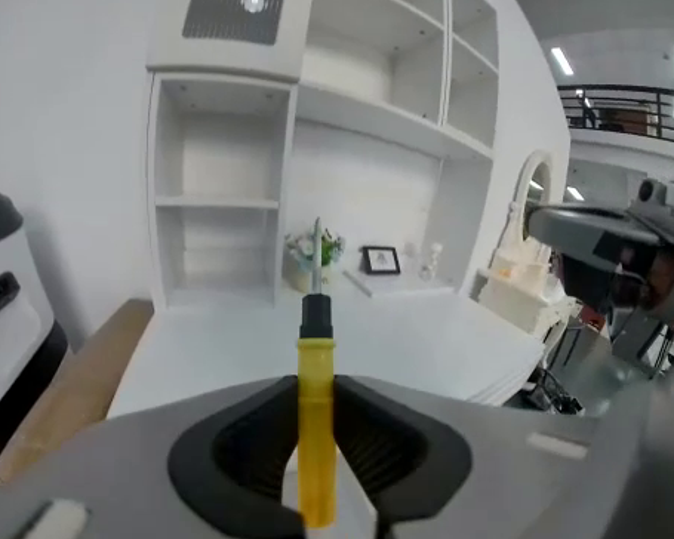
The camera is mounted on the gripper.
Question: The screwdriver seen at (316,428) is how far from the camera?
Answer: roughly 0.102 meters

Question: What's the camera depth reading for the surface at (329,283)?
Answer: roughly 0.687 meters

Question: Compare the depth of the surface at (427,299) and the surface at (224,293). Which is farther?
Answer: the surface at (427,299)

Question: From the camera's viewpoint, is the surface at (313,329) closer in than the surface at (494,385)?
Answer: yes

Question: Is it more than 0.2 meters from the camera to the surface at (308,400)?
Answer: no

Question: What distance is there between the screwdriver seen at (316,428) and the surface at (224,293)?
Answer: roughly 0.524 meters

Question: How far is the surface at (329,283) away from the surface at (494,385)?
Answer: roughly 0.500 meters

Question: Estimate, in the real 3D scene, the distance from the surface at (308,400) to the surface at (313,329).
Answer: roughly 0.037 meters

